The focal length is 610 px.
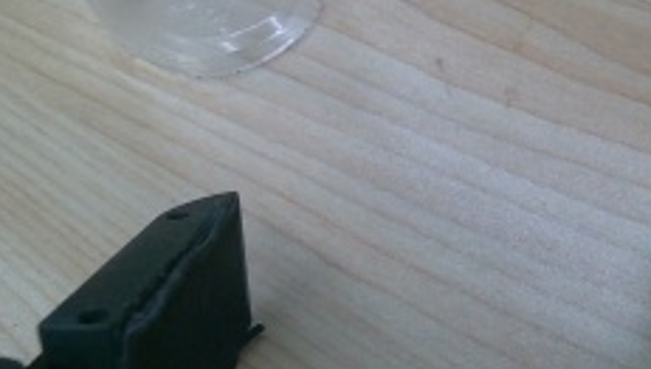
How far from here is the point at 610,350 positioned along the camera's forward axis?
9.4 centimetres

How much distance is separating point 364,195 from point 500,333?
0.115ft

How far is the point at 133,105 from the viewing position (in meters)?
0.13

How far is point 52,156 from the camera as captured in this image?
12.9 centimetres

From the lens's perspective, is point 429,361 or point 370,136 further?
point 370,136

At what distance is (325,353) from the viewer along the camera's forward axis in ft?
0.33

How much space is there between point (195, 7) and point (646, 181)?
0.09 metres

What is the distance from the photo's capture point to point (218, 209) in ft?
0.27

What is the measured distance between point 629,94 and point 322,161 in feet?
0.21

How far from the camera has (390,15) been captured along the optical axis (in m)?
0.14

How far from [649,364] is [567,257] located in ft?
0.07

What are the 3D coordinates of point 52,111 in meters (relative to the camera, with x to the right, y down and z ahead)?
(-0.054, -0.015, 0.134)

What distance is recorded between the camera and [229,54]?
129 millimetres

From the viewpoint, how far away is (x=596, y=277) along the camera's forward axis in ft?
0.33

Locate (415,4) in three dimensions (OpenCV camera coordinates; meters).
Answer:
(0.020, -0.040, 0.135)

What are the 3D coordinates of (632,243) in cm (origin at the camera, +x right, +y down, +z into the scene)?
(5.4, 1.1, 10.1)

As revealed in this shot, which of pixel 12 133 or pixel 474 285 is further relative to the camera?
pixel 12 133

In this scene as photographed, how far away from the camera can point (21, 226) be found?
122 mm

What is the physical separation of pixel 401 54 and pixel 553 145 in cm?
3.8

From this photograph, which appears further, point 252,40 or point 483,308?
point 252,40

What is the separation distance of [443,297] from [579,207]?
3.0 centimetres
